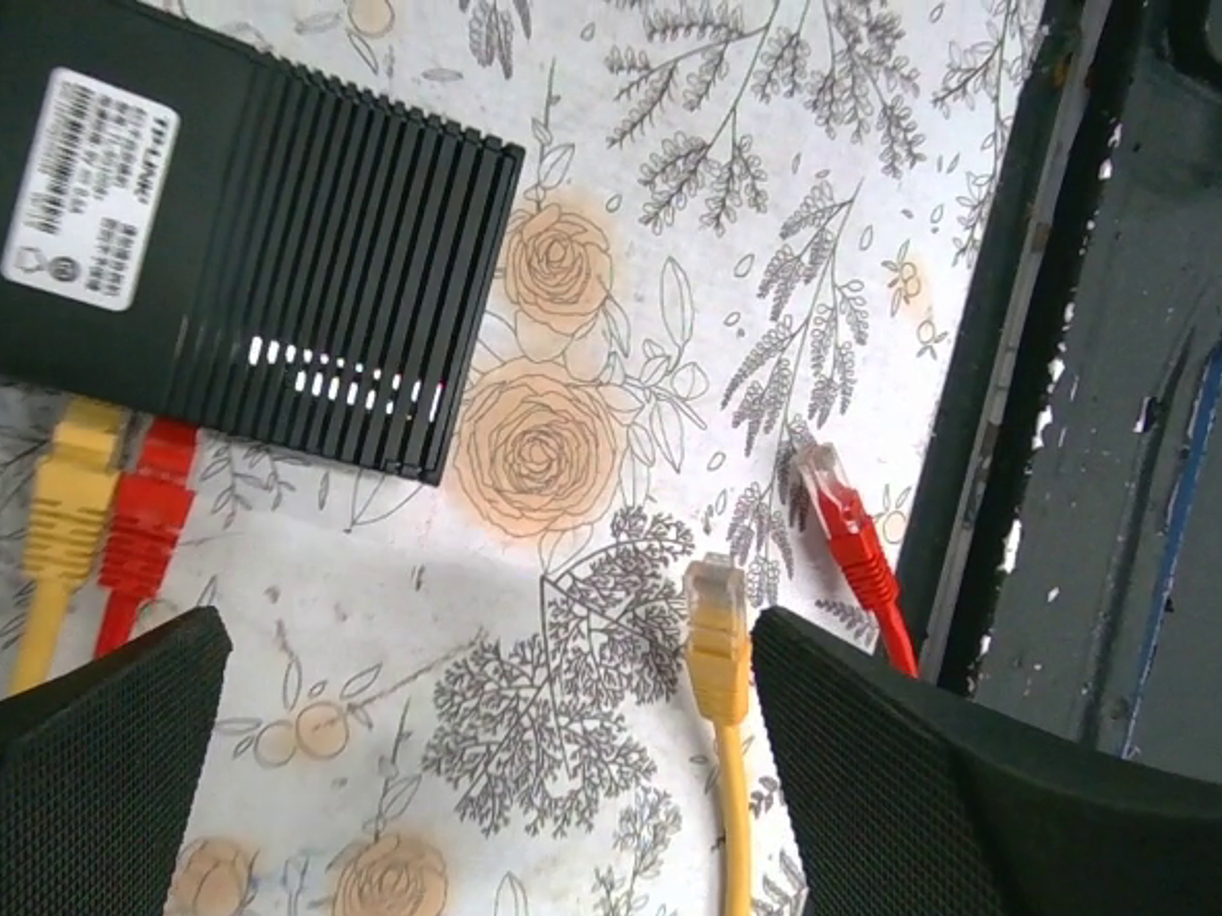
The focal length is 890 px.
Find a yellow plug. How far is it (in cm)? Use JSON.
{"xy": [77, 476], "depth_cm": 15.6}
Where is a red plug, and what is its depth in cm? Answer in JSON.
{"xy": [149, 507], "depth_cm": 15.9}
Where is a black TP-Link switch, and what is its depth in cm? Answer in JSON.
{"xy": [40, 191], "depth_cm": 14.4}
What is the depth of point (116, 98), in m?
0.146
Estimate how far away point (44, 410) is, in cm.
17.0
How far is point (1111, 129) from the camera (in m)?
0.248
